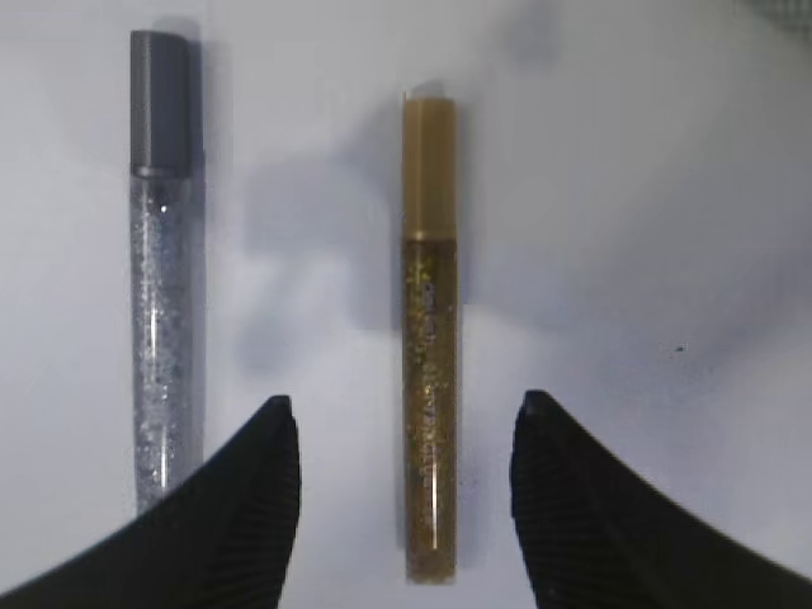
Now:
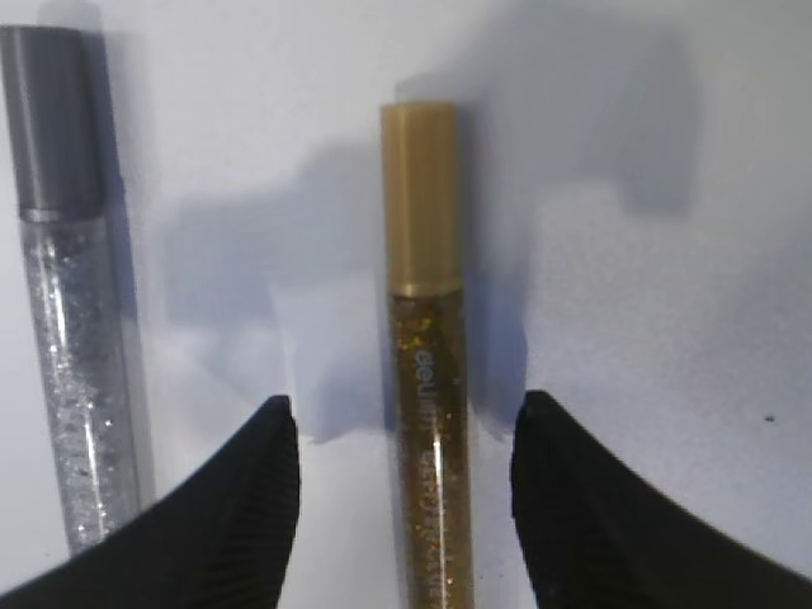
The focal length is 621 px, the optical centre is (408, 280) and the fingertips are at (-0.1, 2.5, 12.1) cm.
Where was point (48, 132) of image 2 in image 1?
[160, 109]
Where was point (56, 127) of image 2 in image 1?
[166, 106]
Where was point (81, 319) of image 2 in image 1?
[169, 255]
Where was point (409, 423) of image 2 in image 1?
[413, 340]
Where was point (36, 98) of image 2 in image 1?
[153, 83]
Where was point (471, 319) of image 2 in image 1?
[462, 262]
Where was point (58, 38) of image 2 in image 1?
[174, 41]
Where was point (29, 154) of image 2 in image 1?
[144, 124]
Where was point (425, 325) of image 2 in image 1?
[429, 262]
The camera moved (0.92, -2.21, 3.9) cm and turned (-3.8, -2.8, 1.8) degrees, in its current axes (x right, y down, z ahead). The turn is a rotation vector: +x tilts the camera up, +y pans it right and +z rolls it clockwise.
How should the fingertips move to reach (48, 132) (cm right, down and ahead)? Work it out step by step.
Match in image 1: (160, 109)
Lens distortion: small
Without the rotation = (160, 109) rotated by (3.8, 2.8, -1.8) degrees = (184, 75)
Disparity in x = 184 - 48 = 136 px
Pixels from centre = 184 - 408 = -224 px
Depth = (focal length * move right - pixels from centre * move ahead) / disparity = (621 * 0.92 - (-224) * 3.9) / 136 = (571.32 - (-873.6)) / 136 = 1444.92 / 136 = 10.6 cm
Right of the camera = (x - centre x) * depth / focal length = (48 - 408) * 10.6 / 621 = -6.1 cm
Down from the camera = (y - centre y) * depth / focal length = (132 - 280) * 10.6 / 621 = -2.5 cm
Offset = (right, down, depth) - fingertips = (-6.1, -2.5, 10.6) - (-0.1, 2.5, 12.1) = (-6.0, -5.0, -1.5) cm
Between the fingers? no
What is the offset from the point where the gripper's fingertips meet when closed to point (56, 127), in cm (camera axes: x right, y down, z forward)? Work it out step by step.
Match in image 1: (166, 106)
Lens distortion: small
Without the rotation = (166, 106) rotated by (3.8, 2.8, -1.8) degrees = (190, 72)
Disparity in x = 190 - 56 = 134 px
Pixels from centre = 190 - 408 = -218 px
Depth = (focal length * move right - pixels from centre * move ahead) / disparity = (621 * 0.92 - (-218) * 3.9) / 134 = (571.32 - (-850.2)) / 134 = 1421.52 / 134 = 10.6 cm
Right of the camera = (x - centre x) * depth / focal length = (56 - 408) * 10.6 / 621 = -6.0 cm
Down from the camera = (y - centre y) * depth / focal length = (127 - 280) * 10.6 / 621 = -2.6 cm
Offset = (right, down, depth) - fingertips = (-6.0, -2.6, 10.6) - (-0.1, 2.5, 12.1) = (-5.9, -5.1, -1.5) cm
Between the fingers? no
